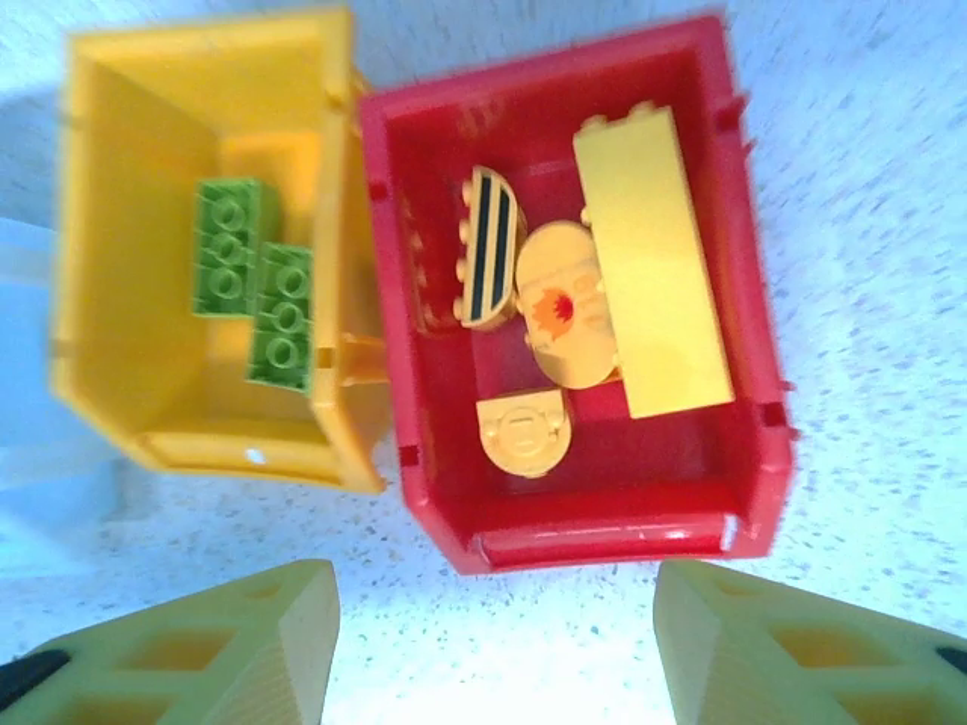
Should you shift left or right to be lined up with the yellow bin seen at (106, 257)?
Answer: left
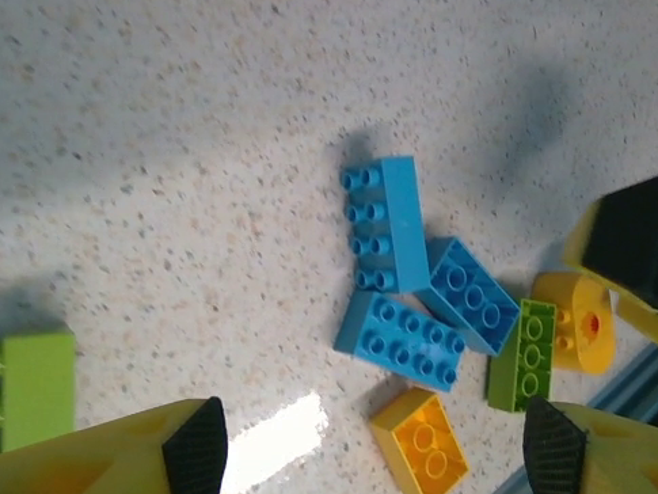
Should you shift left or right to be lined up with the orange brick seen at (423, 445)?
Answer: right
